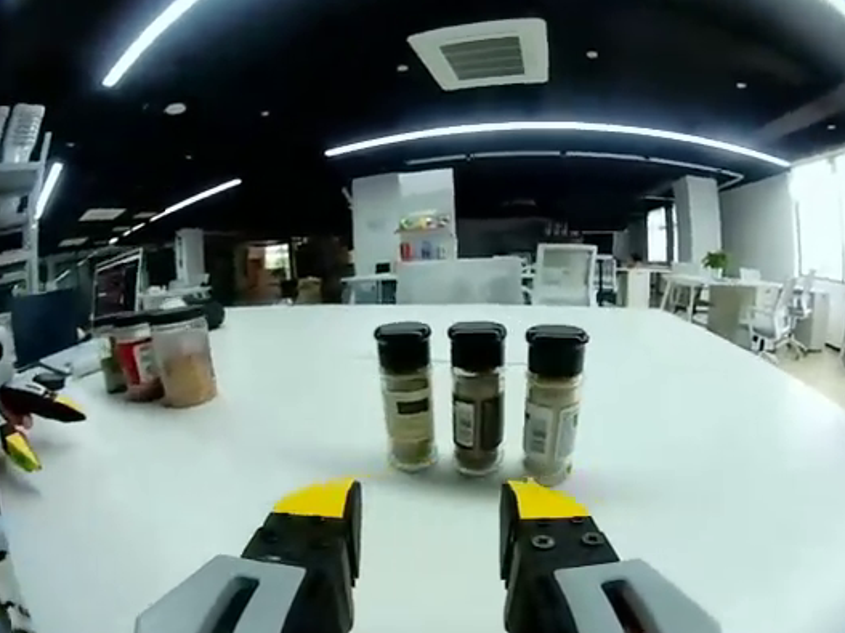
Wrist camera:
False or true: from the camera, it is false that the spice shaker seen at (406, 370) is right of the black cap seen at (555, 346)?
true
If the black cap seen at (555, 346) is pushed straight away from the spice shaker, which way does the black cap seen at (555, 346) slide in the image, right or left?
right
